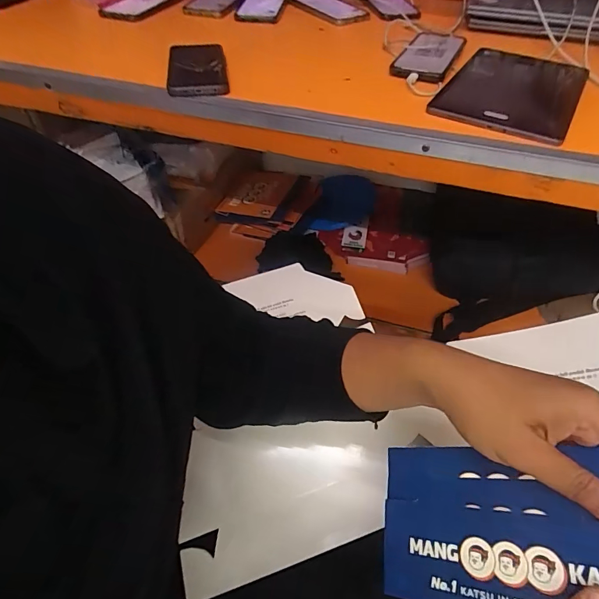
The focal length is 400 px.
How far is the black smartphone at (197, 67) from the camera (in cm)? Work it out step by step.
Edges: (167, 71), (227, 71)
True size across the line of sight ≈ 8.2 cm
Apparent size = 227 - 167 = 60 px
Distance = focal length × true size / apparent size = 400 × 8.2 / 60 = 54.7 cm
